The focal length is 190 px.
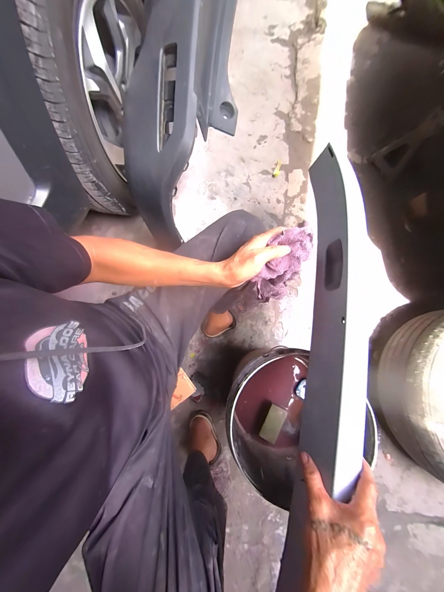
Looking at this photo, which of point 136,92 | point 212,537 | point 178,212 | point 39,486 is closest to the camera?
point 39,486

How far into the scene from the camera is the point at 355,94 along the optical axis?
0.970 m

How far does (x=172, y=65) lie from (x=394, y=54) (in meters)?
1.458

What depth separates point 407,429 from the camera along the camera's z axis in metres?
0.620

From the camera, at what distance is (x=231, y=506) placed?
68.6 cm

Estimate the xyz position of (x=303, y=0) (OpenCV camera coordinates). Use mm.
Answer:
(467, -1686, 1104)

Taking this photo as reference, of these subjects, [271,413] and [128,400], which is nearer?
[128,400]

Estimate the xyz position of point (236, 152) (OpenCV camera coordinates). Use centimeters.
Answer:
(7.1, -70.1, 94.4)

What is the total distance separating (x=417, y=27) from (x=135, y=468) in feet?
7.399

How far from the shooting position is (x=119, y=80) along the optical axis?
563mm

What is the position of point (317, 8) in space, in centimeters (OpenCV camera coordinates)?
(53.2, -160.4, 108.1)

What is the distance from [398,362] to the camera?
675mm

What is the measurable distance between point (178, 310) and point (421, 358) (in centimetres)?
77.3

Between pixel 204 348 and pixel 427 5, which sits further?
pixel 427 5

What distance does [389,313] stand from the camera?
31.64 inches

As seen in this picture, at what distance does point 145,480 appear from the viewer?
0.381 meters

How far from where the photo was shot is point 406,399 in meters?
0.617

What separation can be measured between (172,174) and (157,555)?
73.9cm

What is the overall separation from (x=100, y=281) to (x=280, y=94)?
1.315 metres

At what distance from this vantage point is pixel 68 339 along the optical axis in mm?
218

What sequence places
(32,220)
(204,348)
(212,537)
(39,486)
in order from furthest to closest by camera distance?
(204,348) > (212,537) > (32,220) > (39,486)

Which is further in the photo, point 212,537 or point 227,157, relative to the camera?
point 227,157

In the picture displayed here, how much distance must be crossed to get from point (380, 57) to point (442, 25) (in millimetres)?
336
